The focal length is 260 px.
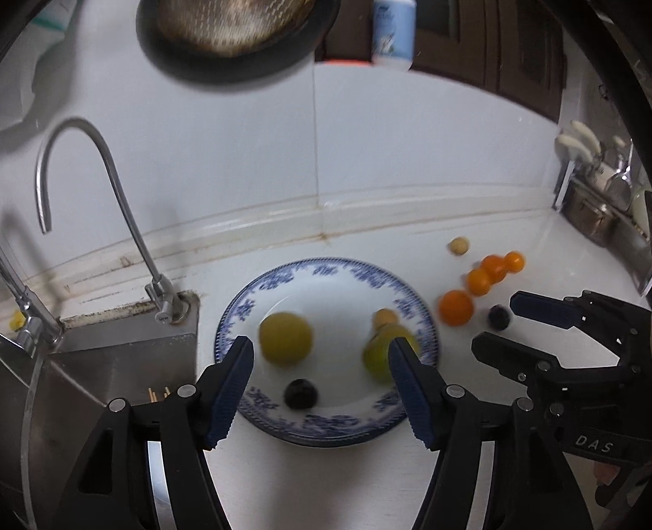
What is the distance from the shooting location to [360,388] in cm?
20.1

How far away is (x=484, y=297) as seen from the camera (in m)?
0.282

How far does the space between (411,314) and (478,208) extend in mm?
325

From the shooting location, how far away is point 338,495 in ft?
0.433

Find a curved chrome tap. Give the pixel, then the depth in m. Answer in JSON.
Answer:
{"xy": [115, 192], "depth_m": 0.171}

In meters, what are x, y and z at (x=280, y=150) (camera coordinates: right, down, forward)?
(-0.056, -0.143, 0.296)

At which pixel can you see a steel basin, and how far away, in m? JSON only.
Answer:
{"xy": [115, 368], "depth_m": 0.220}

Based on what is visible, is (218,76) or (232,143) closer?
(218,76)

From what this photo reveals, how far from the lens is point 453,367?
8.40 inches

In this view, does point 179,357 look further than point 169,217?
No

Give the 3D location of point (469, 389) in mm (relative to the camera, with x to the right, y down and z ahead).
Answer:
(136, 116, 193)

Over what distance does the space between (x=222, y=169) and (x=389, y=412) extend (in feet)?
1.036

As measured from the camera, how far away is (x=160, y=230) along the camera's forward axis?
30.3cm

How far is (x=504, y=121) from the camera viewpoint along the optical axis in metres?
0.340

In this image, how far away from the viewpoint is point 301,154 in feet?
1.006

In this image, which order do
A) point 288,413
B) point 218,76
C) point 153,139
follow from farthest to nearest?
point 153,139
point 218,76
point 288,413

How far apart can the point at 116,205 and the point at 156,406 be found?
0.323 metres

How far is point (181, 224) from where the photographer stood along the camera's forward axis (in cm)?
31.1

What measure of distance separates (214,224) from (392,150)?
0.271 m
